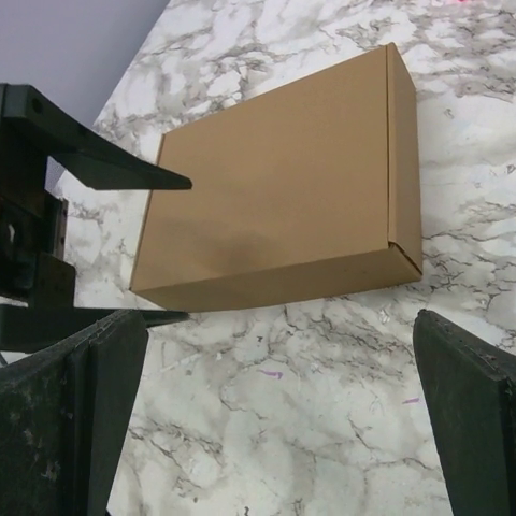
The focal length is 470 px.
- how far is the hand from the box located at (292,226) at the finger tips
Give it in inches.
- 8.3 inches
